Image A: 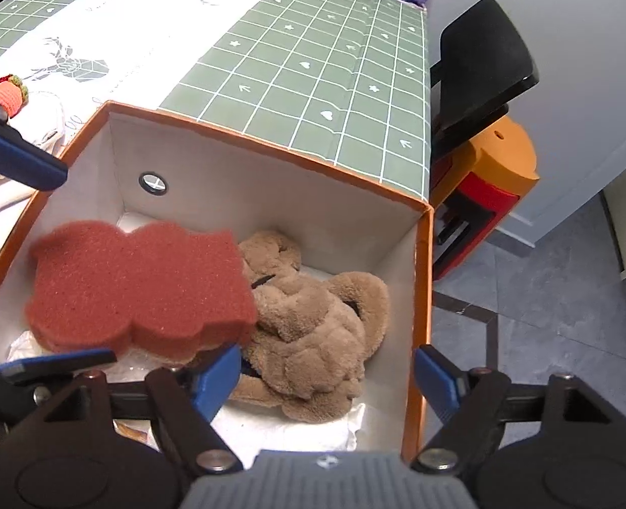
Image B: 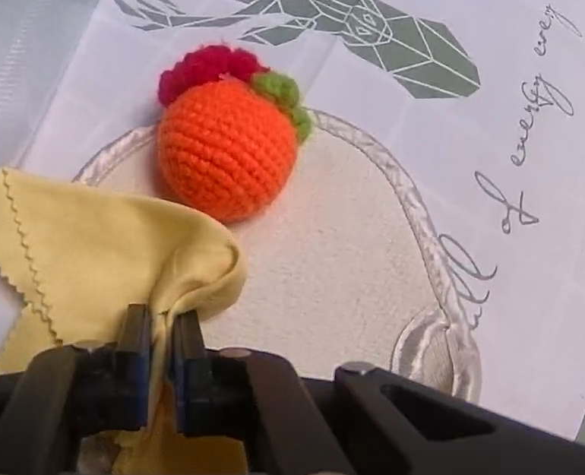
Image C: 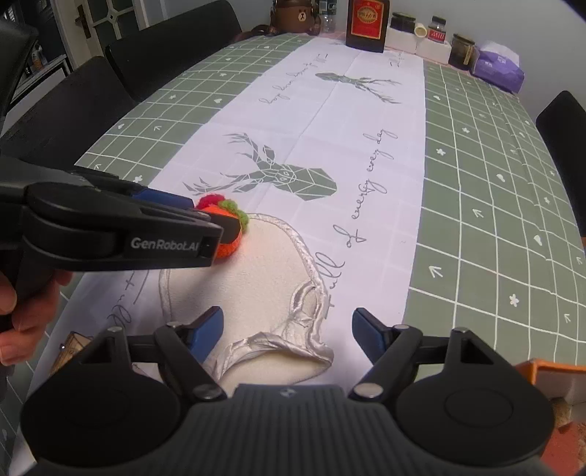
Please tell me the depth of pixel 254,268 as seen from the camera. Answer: 22 cm
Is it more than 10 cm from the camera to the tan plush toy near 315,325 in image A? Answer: Yep
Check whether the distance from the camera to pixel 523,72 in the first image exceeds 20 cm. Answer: Yep
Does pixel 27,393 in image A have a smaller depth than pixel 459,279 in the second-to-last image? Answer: Yep
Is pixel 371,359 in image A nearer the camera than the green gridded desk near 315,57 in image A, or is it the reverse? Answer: Pixel 371,359 in image A
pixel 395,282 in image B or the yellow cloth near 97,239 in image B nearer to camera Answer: The yellow cloth near 97,239 in image B
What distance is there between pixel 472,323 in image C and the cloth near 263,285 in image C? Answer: 18 cm
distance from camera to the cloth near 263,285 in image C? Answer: 21 cm
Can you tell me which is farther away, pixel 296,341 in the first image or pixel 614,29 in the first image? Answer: Pixel 614,29 in the first image
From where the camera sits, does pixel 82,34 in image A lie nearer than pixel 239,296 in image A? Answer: Nope
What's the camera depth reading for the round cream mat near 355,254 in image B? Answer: 19 cm
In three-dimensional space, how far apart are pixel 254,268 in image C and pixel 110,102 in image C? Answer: 43 cm
